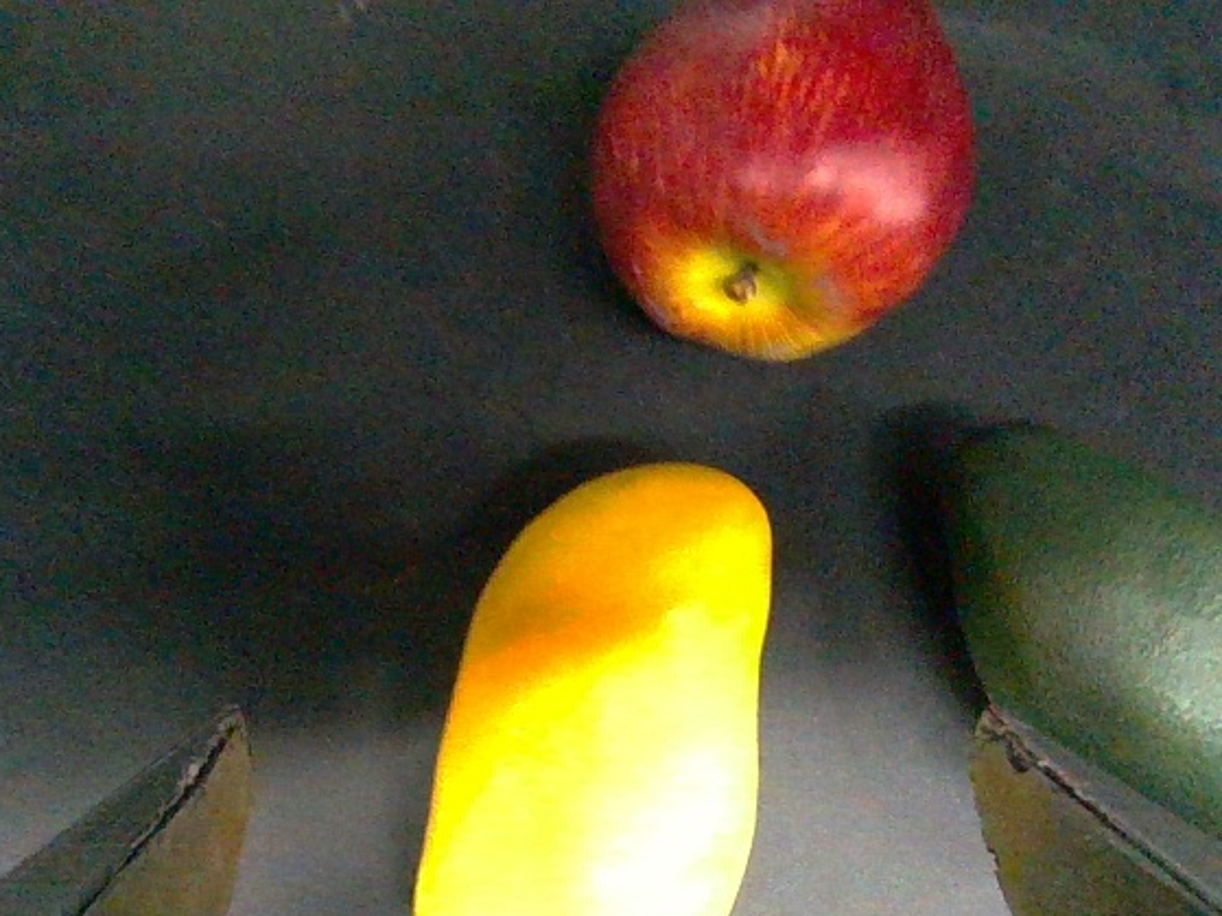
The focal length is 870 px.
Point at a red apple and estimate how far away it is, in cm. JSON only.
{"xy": [785, 165], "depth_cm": 14.4}
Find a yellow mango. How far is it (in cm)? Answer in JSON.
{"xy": [600, 755], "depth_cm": 13.8}
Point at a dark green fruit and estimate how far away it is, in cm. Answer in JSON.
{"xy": [1091, 602], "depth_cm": 15.7}
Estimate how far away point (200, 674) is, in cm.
18.2
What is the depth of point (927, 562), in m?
0.202
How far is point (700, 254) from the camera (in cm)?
16.1
